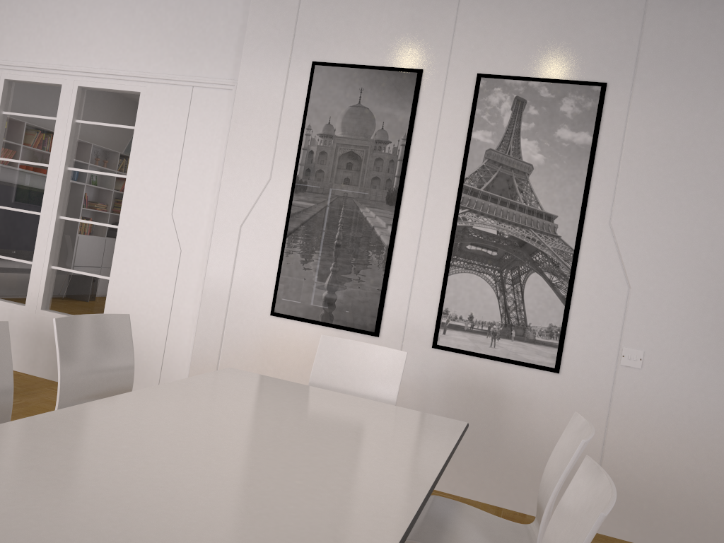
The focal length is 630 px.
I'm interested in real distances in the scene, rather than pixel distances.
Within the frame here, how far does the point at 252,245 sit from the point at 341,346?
1393mm

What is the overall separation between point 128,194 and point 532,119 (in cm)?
308

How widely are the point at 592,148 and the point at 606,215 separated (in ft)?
1.38

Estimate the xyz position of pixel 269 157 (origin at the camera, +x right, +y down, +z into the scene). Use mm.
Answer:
(-652, -709, 4396)

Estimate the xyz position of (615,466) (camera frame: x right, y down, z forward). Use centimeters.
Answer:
(149, 122, 368)

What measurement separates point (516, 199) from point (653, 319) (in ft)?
3.49

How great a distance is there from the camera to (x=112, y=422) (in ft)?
6.53

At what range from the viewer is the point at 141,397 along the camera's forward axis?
7.63 ft

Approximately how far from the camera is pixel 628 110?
3760mm

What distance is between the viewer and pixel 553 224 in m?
3.82

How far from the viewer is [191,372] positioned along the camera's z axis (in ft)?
14.7

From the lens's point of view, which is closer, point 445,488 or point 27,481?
point 27,481

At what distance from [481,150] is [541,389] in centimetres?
152

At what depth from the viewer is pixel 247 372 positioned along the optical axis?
10.1 ft

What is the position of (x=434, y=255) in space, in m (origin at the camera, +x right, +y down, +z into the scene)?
(0.47, -0.02, 4.04)

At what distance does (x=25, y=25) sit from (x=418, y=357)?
169 inches

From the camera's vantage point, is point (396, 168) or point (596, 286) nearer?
point (596, 286)

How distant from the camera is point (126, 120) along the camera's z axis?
4990 mm

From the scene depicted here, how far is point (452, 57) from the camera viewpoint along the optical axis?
4.07 meters

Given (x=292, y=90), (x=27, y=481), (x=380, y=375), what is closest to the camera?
(x=27, y=481)

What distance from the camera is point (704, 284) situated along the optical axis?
11.8 ft

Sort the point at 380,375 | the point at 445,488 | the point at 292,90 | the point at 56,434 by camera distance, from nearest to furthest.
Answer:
the point at 56,434, the point at 380,375, the point at 445,488, the point at 292,90

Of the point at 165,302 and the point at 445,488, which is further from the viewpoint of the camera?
the point at 165,302
